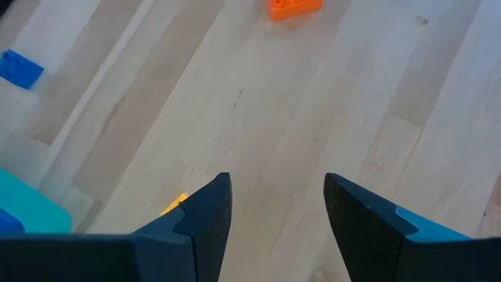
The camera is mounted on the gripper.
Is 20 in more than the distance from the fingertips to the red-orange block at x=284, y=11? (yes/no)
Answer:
yes
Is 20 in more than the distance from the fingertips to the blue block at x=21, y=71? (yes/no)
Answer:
yes
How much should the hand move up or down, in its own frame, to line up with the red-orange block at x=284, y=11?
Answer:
4.0 in up
